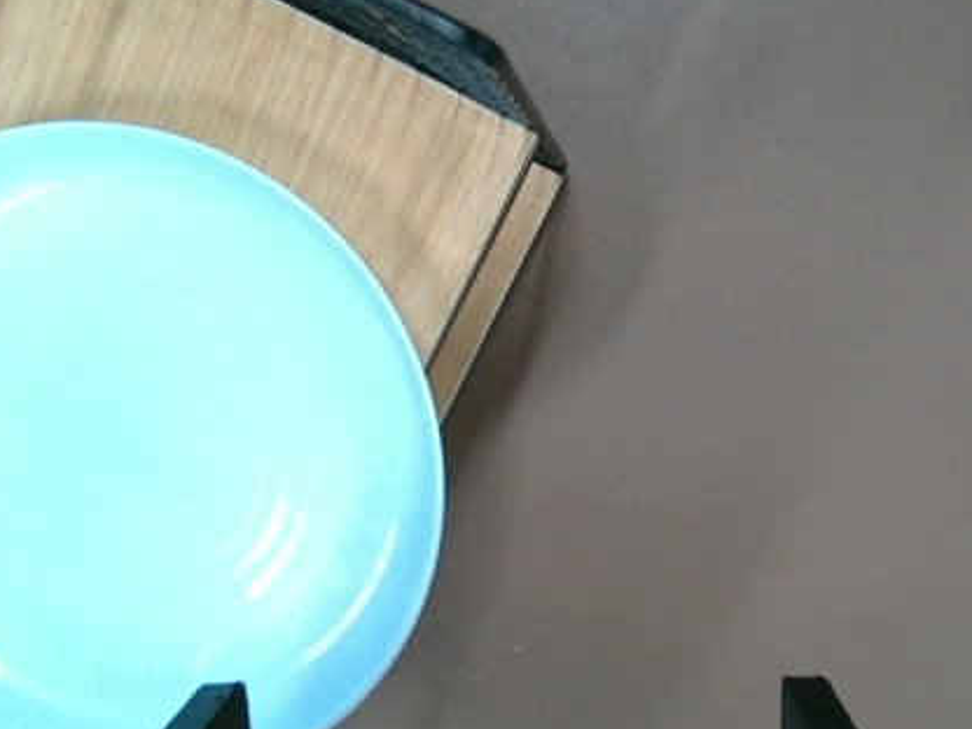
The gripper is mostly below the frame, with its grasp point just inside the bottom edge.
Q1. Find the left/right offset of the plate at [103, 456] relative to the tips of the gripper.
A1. 12 centimeters to the left

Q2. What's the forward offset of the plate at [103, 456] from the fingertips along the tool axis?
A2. 9 centimeters

